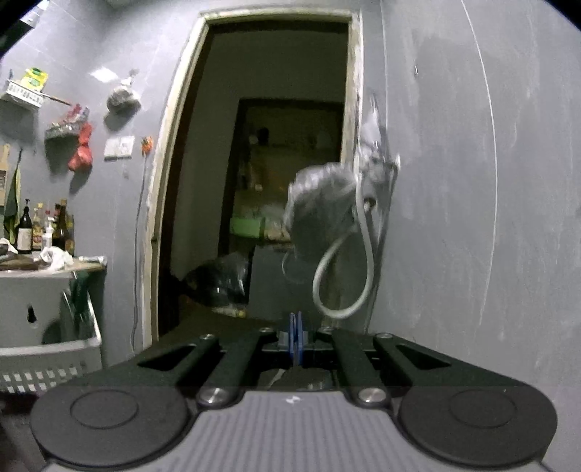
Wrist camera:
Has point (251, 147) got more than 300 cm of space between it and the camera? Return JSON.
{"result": false}

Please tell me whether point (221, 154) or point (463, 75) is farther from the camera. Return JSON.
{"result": "point (221, 154)"}

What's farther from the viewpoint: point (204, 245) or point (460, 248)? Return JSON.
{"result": "point (204, 245)"}

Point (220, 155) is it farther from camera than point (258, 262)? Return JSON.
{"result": true}

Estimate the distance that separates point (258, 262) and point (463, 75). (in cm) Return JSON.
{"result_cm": 114}

